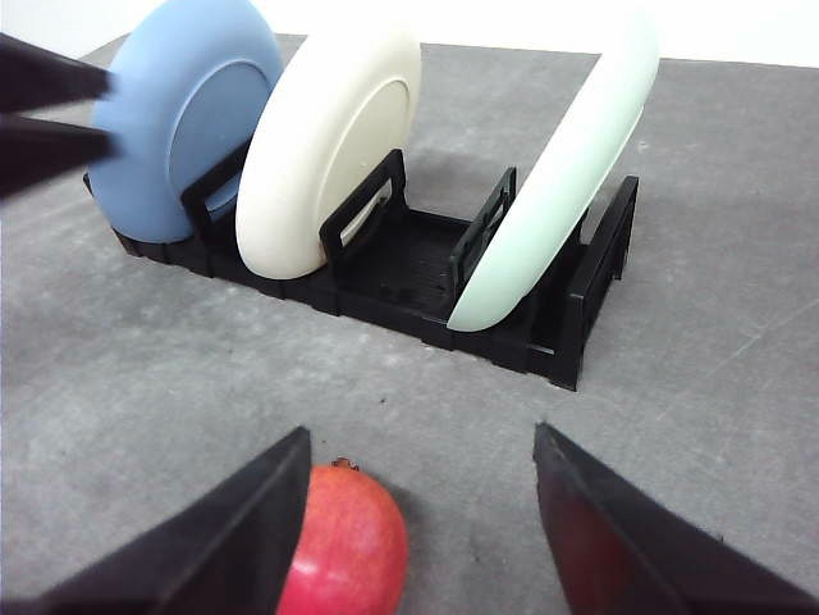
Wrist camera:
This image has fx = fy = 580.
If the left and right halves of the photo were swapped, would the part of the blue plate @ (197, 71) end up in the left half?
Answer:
no
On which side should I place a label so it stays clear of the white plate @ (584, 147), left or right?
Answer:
left
